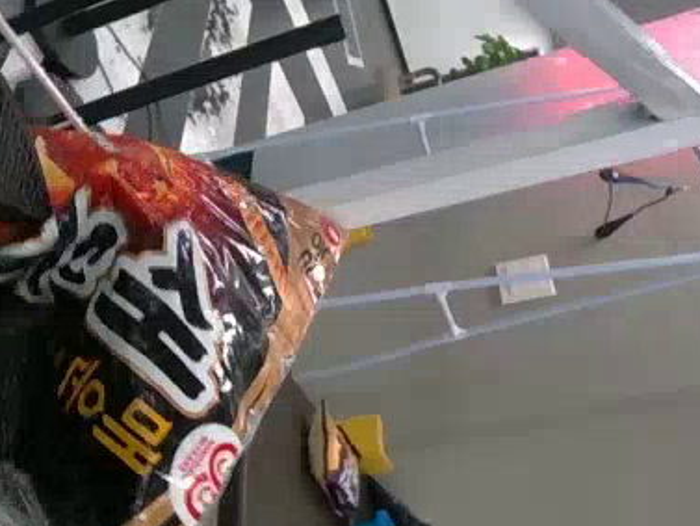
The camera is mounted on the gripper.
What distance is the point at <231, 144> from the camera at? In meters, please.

About 3.502 meters

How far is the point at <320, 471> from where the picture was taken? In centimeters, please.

About 122.7 centimeters

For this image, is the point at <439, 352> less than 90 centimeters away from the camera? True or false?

False

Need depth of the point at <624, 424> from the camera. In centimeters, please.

About 147.9 centimeters

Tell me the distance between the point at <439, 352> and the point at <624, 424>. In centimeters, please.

About 39.2 centimeters

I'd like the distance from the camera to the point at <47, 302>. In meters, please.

About 0.157 meters

